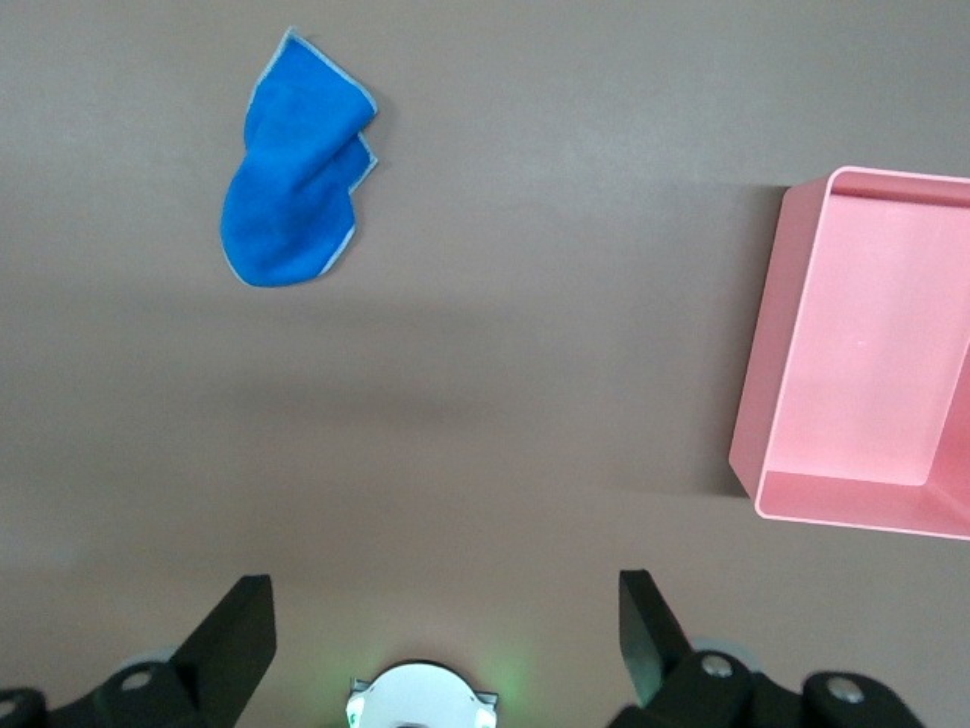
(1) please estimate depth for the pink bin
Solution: 58.6 cm
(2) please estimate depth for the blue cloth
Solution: 55.0 cm
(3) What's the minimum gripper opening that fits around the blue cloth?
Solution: 10.9 cm
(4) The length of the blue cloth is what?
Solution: 23.1 cm
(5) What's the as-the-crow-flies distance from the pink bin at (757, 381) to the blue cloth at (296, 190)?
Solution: 48.7 cm
